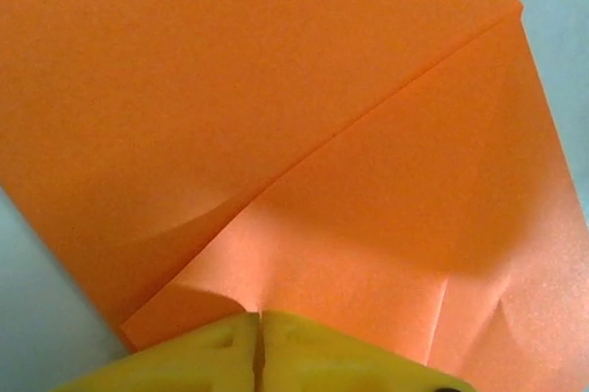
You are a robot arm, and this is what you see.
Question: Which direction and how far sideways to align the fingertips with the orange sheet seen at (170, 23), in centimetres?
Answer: Centering the tool tip on the orange sheet seen at (170, 23) calls for a sideways translation of 1.4 cm to the left.

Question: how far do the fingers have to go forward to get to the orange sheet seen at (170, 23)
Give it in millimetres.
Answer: Ignoring sideways offset, the orange sheet seen at (170, 23) is ahead of the fingertips along the tool axis by 11 mm.

